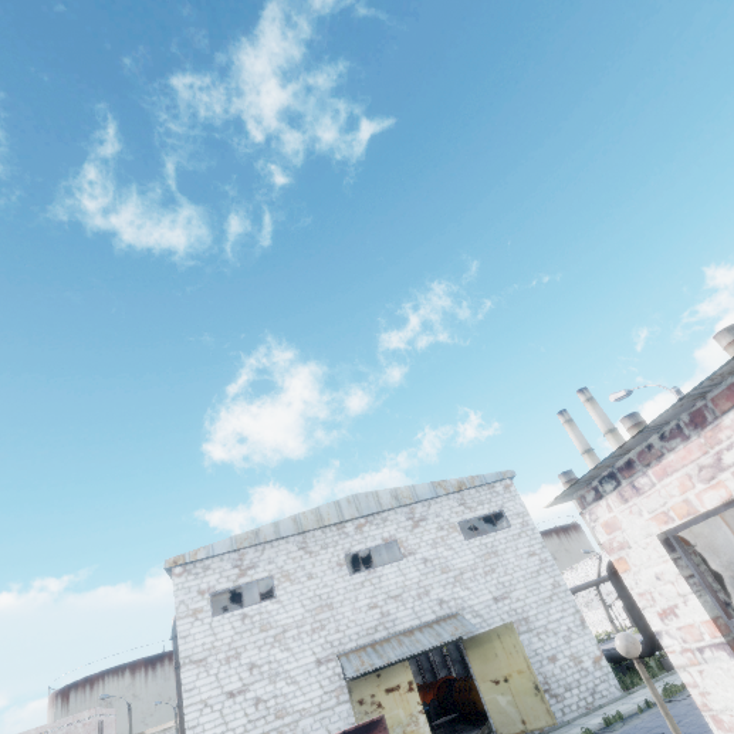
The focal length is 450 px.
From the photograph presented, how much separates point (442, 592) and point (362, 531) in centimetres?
483

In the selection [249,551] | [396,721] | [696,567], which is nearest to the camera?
[696,567]

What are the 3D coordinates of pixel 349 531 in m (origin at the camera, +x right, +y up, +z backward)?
(-0.91, -8.58, -22.89)

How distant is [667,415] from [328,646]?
20.3 m

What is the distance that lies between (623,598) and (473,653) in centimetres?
922

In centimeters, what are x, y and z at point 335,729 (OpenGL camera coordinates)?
(-130, -1484, -1776)

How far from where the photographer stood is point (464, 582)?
2222 centimetres

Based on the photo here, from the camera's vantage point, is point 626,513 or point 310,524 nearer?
point 626,513

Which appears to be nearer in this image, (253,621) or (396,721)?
(396,721)

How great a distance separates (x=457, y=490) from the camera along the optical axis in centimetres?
2499

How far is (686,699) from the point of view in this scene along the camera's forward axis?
1614 cm

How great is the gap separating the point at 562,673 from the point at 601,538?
20.9 metres

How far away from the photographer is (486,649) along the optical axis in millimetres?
19739

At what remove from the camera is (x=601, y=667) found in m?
20.8

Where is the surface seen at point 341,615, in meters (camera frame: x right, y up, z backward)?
(-1.21, -11.59, -20.40)

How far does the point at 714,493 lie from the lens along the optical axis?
3.66 m

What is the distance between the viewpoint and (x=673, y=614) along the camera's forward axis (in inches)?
163

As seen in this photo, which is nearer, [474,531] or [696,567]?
[696,567]

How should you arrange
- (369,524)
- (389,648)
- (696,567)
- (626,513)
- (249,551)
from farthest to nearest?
(369,524), (249,551), (389,648), (626,513), (696,567)

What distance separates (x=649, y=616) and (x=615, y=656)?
26396 millimetres

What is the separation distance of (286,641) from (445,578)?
8.11 metres

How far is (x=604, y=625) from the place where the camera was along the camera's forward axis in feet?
174

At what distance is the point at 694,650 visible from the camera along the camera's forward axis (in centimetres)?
399
